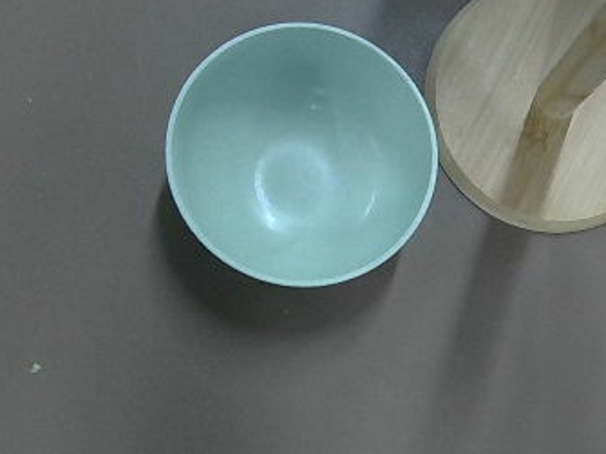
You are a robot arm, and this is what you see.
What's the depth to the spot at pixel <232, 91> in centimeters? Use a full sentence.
The photo places the spot at pixel <232, 91> at a depth of 44.9 centimeters.
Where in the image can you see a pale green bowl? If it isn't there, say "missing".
<299, 158>
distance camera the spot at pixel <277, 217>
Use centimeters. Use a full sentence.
Relative to the camera, the spot at pixel <277, 217> sits at a depth of 46.4 centimeters.
